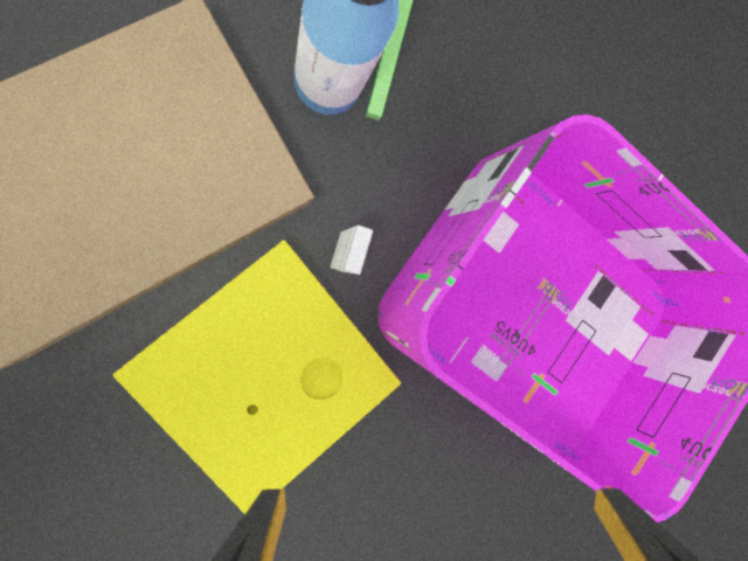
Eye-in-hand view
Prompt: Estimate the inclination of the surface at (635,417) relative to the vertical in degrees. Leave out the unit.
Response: 0

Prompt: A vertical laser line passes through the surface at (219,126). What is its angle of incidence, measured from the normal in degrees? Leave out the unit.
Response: 0

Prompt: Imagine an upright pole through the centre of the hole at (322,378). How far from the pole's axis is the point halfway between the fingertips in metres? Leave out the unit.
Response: 0.02

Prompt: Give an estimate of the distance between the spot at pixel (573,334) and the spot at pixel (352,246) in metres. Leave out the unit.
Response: 0.20

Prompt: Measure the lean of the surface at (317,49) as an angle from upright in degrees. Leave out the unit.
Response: 0

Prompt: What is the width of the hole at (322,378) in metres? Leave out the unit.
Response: 0.03

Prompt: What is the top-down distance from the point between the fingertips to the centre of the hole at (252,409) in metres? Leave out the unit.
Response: 0.06

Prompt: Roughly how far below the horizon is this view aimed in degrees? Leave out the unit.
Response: 77

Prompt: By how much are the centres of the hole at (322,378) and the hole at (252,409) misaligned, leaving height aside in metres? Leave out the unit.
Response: 0.04

